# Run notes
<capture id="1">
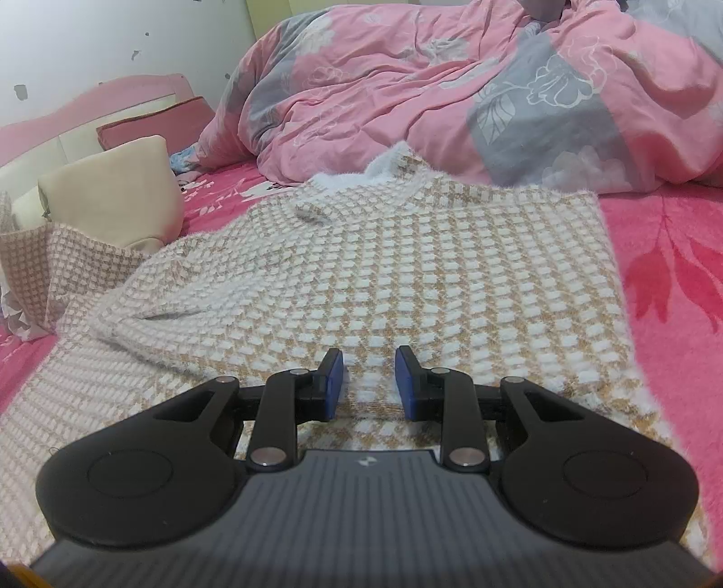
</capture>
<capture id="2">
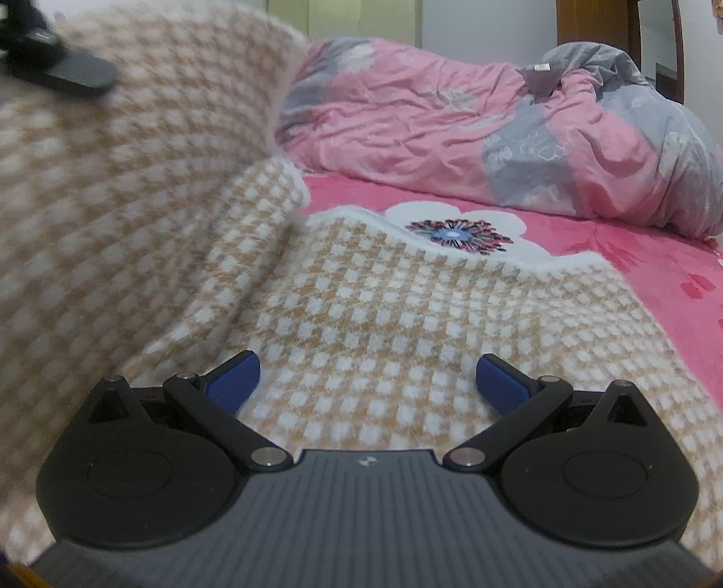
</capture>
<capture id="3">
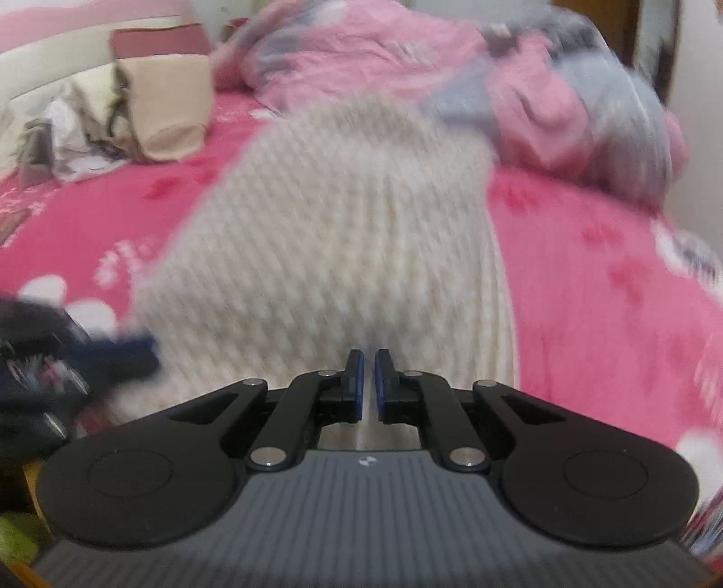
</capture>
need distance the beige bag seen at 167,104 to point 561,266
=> 0.709 metres
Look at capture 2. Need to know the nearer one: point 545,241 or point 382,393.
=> Point 382,393
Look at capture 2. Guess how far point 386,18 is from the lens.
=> 1.701 metres
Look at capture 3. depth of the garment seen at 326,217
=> 0.176 metres
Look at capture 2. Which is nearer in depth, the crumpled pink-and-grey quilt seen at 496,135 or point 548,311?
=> Point 548,311
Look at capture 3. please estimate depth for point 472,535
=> 0.037 metres
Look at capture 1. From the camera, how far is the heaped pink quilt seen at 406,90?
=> 0.461 metres
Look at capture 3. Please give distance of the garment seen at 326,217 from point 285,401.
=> 0.118 metres
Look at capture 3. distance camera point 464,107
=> 0.544 metres
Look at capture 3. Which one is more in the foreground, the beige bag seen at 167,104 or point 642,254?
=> Point 642,254
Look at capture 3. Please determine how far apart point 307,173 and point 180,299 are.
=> 0.107 metres
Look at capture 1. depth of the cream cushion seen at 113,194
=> 0.386 metres
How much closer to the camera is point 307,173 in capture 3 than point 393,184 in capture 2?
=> 0.379 metres
